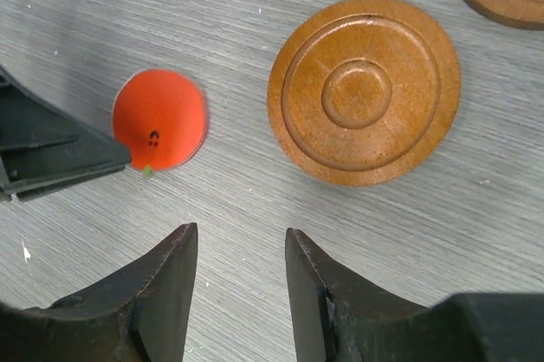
<question>Would the gripper have to move left or right to meet the ringed brown coaster at pixel (364, 95)?</question>
<answer>I'm going with right.</answer>
<question>Along the gripper's forward direction, how far do the fingertips have left to the ringed brown coaster at pixel (364, 95)?</question>
<answer>104 millimeters ahead.</answer>
